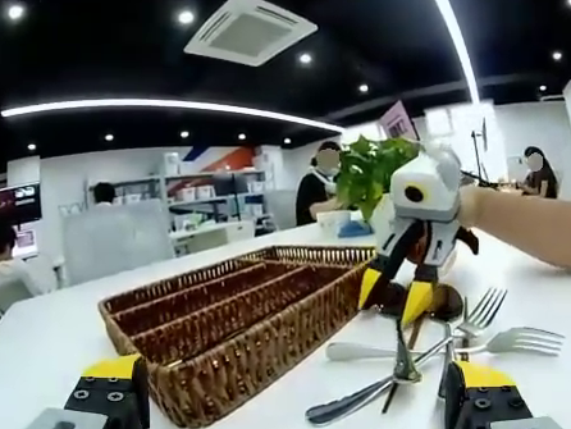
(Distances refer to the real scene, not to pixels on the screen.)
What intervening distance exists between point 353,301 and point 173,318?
214 mm

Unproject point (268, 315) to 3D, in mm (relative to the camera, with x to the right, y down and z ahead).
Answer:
(-21, 116, 296)

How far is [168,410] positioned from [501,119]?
4651mm

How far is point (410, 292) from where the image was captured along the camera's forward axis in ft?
0.770

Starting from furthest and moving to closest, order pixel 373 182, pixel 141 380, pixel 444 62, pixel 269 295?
pixel 444 62
pixel 373 182
pixel 269 295
pixel 141 380

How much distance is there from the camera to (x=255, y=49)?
6.773 ft

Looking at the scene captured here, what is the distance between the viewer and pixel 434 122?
3.639 meters

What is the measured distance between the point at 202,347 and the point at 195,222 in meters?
3.207

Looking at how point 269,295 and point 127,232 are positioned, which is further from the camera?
point 127,232

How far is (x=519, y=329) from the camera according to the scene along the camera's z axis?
0.133 m

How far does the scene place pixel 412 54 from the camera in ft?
8.314

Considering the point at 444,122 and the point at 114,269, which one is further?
the point at 444,122

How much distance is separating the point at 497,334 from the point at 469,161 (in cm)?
419.4

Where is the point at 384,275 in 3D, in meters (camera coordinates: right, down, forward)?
(0.106, 0.065, 0.271)

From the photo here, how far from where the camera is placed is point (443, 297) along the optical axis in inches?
9.28

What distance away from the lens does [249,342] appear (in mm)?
174

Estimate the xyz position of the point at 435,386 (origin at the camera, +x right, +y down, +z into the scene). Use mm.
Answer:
(95, 109, 127)

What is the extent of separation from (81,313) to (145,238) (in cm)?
59.2

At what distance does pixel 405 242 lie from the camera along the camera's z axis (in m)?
0.285

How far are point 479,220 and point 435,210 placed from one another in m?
0.084

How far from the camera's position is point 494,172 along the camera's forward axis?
3.074 m

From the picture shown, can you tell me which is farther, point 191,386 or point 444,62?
point 444,62

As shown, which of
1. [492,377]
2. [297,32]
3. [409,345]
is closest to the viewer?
[492,377]
